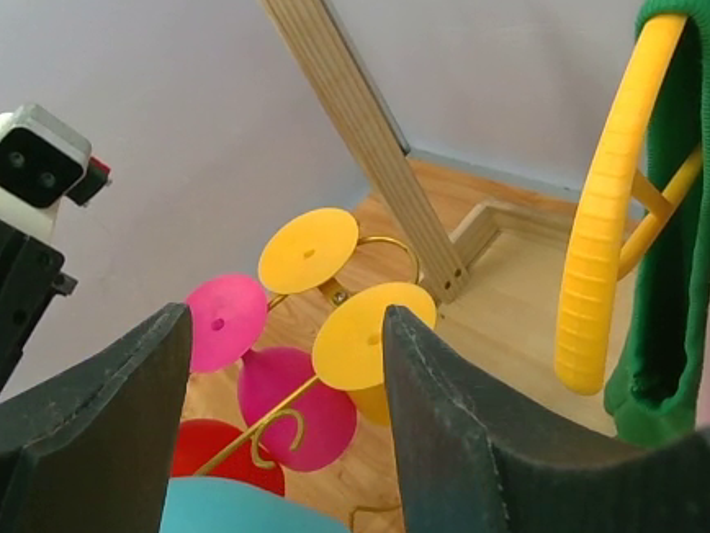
[INFO] the spot at pixel (419,92) to the spot at pixel (660,18) depth separation: 31 inches.
[INFO] the spot at pixel (146,304) distance from viewpoint: 38 inches.
[INFO] depth of the spot at pixel (483,268): 32 inches.
[INFO] the spot at pixel (56,283) z-depth: 13 inches.
[INFO] camera range to the spot at pixel (102,23): 31 inches.
[INFO] the spot at pixel (100,246) distance to camera: 35 inches.
